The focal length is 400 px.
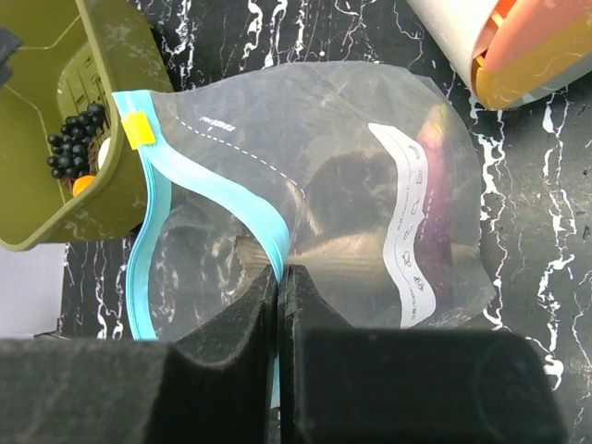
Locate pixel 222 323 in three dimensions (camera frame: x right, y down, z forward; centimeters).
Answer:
(-1.7, 2.3, 9.2)

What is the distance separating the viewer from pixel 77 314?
71.1cm

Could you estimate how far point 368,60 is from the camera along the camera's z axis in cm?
47.9

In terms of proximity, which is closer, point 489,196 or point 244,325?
point 244,325

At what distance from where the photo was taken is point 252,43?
562mm

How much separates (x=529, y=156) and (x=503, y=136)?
3.3cm

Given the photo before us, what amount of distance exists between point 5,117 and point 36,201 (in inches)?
6.00

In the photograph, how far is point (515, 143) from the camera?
398mm

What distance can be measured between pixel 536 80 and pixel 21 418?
0.356 m

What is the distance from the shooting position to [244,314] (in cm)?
9.7

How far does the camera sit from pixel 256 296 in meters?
0.113

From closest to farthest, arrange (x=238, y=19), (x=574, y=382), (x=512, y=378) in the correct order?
(x=512, y=378) < (x=574, y=382) < (x=238, y=19)

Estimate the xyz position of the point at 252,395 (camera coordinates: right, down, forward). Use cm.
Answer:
(-0.9, 3.4, 7.8)

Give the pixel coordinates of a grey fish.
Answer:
(345, 250)

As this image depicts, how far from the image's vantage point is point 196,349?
2.97 inches

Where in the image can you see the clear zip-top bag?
[326,185]

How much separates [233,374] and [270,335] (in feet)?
0.193

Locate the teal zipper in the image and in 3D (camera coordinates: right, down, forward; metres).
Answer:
[206,180], at (-0.035, -0.016, 0.157)

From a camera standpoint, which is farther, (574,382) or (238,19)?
(238,19)

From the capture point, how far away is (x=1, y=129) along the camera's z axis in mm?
620
